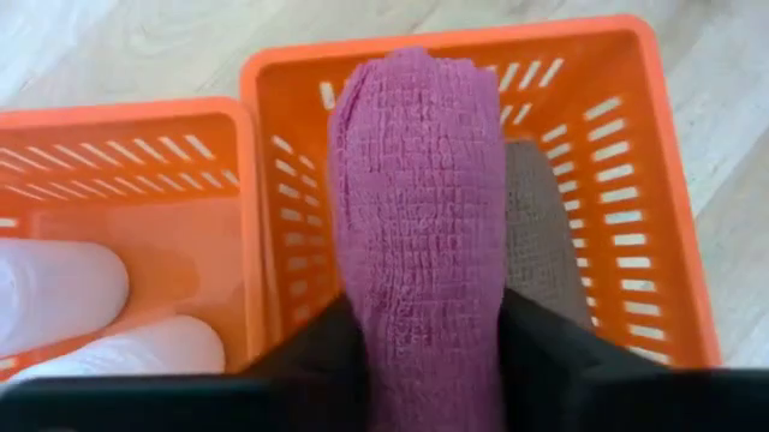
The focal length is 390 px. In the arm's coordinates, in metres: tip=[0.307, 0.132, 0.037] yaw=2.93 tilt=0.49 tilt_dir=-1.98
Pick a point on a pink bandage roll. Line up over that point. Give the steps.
Pink bandage roll: pixel (415, 205)
Spot straight below the gripper: (423, 288)
Error right in the image ≈ -0.008 m
Error up in the image ≈ 0.018 m
Image right, in the arm's axes = (cos(yaw), sin(yaw)) = (cos(2.93), sin(2.93)) = (-0.978, 0.210)
Image up, in the arm's axes = (-sin(yaw), cos(yaw)) = (-0.210, -0.978)
Move = error right × image right + error up × image up = -0.008 × (-0.978, 0.210) + 0.018 × (-0.210, -0.978) = (0.004, -0.019) m
New position = tip + move = (0.307, 0.132) + (0.004, -0.019) = (0.311, 0.113) m
Distance to move = √(0.004² + (-0.019)²) = 0.019 m
Lined up before moving (within 0.02 m)? 0.019 < 0.02, so yes
